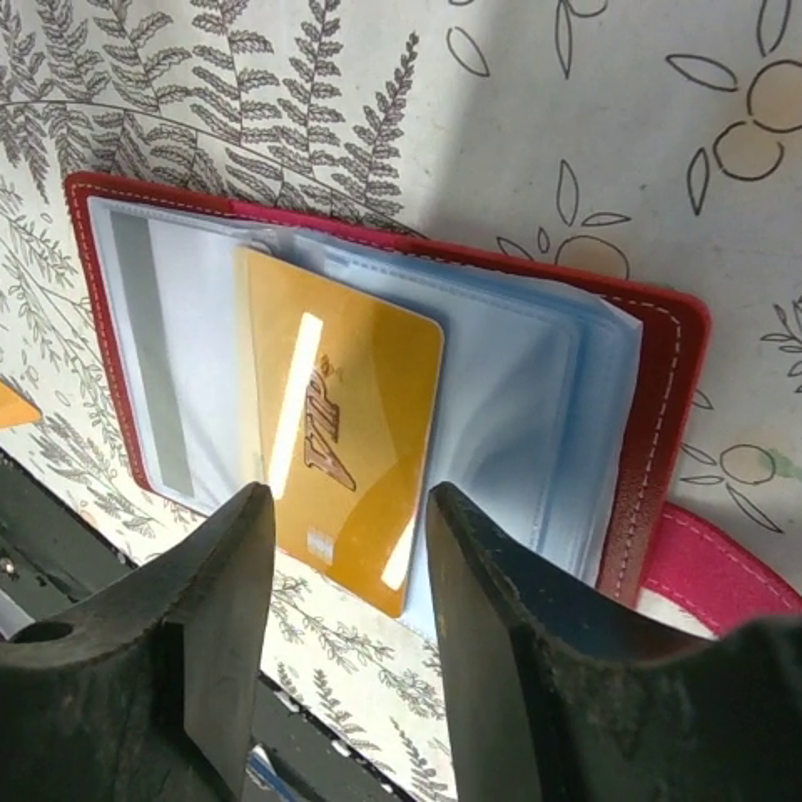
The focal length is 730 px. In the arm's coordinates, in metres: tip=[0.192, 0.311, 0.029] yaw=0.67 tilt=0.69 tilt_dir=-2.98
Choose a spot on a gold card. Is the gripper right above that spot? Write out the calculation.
Gold card: at (343, 351)
Where the gripper would land: (391, 460)
Offset right in the picture ≈ -0.014 m
Offset up in the picture ≈ 0.023 m
Picture right, in the arm's axes = (cos(yaw), sin(yaw)) = (cos(0.67), sin(0.67)) = (0.784, 0.621)
Picture up, in the arm's axes = (-sin(yaw), cos(yaw)) = (-0.621, 0.784)
Move = offset right * picture right + offset up * picture up = -0.014 * (0.784, 0.621) + 0.023 * (-0.621, 0.784) = (-0.025, 0.009) m
New position = tip + move = (0.192, 0.311) + (-0.025, 0.009) = (0.167, 0.320) m
Distance to move = sqrt((-0.025)^2 + 0.009^2) = 0.027 m
Lined up (within 0.02 m)? 0.027 >= 0.02, so no
